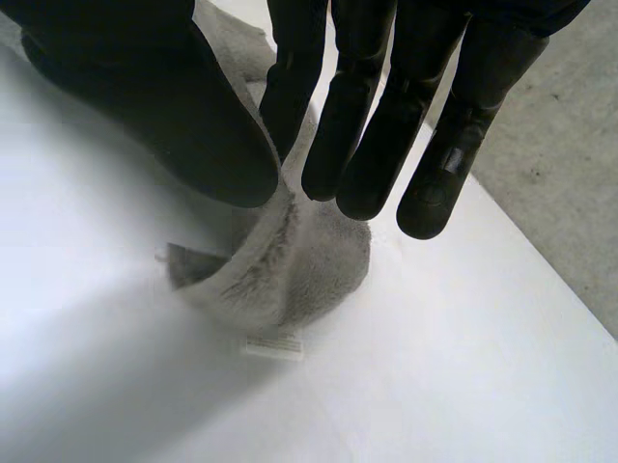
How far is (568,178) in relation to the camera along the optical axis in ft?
1.905

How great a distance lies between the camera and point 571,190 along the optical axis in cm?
58.1

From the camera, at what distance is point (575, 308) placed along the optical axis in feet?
1.880

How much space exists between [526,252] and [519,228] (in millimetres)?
56

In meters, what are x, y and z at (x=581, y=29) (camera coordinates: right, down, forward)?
(0.390, -0.281, 0.532)

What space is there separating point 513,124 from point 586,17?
0.533 ft

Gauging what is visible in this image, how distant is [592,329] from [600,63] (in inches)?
15.13

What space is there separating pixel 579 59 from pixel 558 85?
40 millimetres

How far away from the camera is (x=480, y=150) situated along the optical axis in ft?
2.144

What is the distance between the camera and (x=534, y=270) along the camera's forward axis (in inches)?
22.72

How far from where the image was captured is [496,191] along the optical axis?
2.133 ft

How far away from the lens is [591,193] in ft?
1.856

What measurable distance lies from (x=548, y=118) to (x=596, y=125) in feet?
0.202

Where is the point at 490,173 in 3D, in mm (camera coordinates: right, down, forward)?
(318, -95, 652)

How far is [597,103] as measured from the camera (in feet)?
1.767

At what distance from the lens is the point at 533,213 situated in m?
0.622

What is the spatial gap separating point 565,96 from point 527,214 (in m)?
0.187

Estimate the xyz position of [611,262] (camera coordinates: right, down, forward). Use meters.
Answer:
(0.462, 0.052, 0.569)
